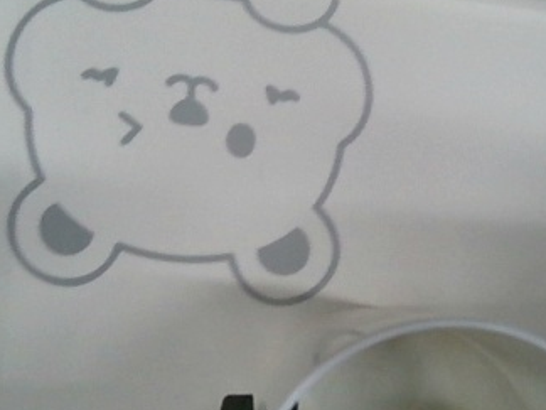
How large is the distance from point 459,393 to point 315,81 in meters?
0.100

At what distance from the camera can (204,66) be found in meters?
0.188

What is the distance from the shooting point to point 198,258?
0.188 metres

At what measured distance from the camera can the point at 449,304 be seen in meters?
0.191

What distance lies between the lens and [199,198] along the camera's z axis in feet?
0.616

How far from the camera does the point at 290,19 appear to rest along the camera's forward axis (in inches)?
7.42

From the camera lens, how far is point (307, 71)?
0.189 m

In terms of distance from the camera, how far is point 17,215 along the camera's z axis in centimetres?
18.6

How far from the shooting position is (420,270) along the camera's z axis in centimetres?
19.0

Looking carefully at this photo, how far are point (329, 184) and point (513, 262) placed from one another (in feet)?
0.196

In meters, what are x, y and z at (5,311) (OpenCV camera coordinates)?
(-0.075, 0.030, 0.186)

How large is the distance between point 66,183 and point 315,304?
0.079 m

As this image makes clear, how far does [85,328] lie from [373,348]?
8.3 centimetres

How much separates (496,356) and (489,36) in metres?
0.093

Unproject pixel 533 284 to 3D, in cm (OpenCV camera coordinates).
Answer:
(7.8, 2.4, 19.2)

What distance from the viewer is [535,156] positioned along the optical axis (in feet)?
0.629

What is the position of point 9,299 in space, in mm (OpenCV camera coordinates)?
(-74, 27, 186)

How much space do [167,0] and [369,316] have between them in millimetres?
106
